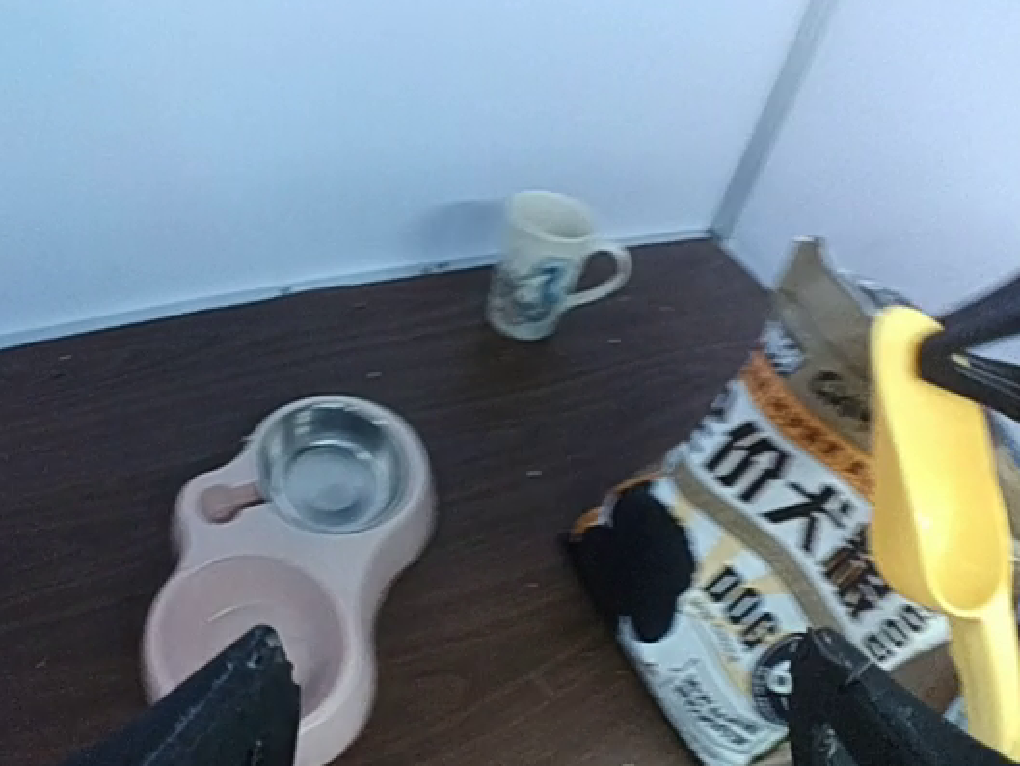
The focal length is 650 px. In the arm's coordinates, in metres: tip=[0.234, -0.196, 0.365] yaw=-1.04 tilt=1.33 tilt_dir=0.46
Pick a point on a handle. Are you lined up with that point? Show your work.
Handle: at (986, 645)
Going straight down, the gripper lands: below the picture
Offset right in the picture ≈ 0.202 m
Offset up in the picture ≈ 0.037 m
Picture right, in the arm's axes = (cos(yaw), sin(yaw)) = (cos(-1.04), sin(-1.04)) = (0.506, -0.862)
Picture up, in the arm's axes = (-sin(yaw), cos(yaw)) = (0.862, 0.506)
Move = offset right × picture right + offset up × picture up = 0.202 × (0.506, -0.862) + 0.037 × (0.862, 0.506) = (0.134, -0.155) m
Goal = tip + move = (0.234, -0.196) + (0.134, -0.155) = (0.368, -0.351) m
Distance to move = √(0.134² + (-0.155)²) = 0.205 m
Lined up (within 0.02 m)? 0.205 ≥ 0.02, so no
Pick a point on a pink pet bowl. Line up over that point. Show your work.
Pink pet bowl: at (295, 537)
Going straight down, the gripper lands: below the picture
Offset right in the picture ≈ -0.096 m
Offset up in the picture ≈ 0.192 m
Picture right, in the arm's axes = (cos(yaw), sin(yaw)) = (cos(-1.04), sin(-1.04)) = (0.506, -0.862)
Picture up, in the arm's axes = (-sin(yaw), cos(yaw)) = (0.862, 0.506)
Move = offset right × picture right + offset up × picture up = -0.096 × (0.506, -0.862) + 0.192 × (0.862, 0.506) = (0.117, 0.180) m
Goal = tip + move = (0.234, -0.196) + (0.117, 0.180) = (0.351, -0.016) m
Distance to move = √(0.117² + 0.180²) = 0.215 m
Lined up before moving (within 0.02 m)? 0.215 ≥ 0.02, so no
